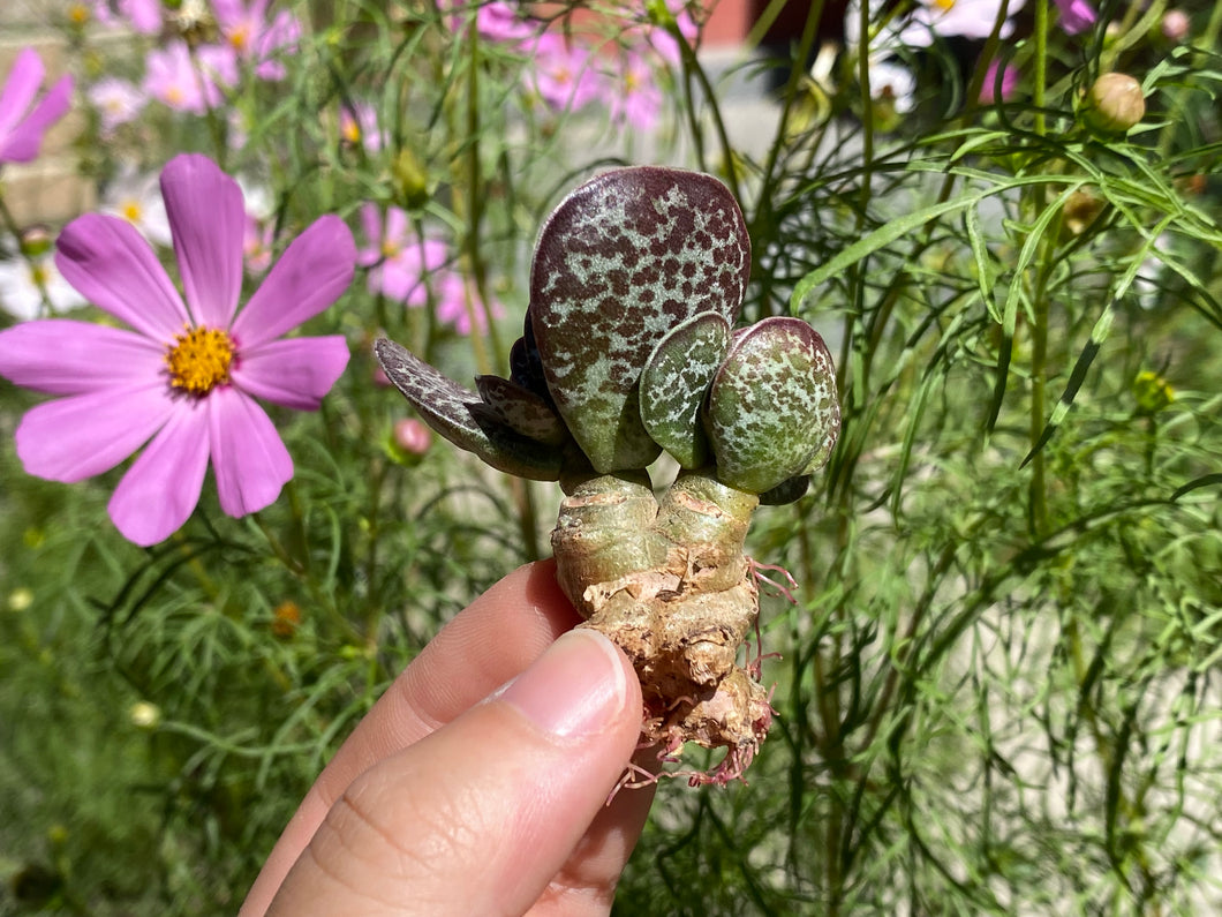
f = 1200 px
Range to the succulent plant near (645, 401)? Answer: Around 138 mm.
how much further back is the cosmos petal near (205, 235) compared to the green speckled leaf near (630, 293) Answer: Around 70 mm.
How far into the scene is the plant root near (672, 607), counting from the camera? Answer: Around 146 mm.
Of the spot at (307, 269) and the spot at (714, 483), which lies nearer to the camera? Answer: The spot at (714, 483).
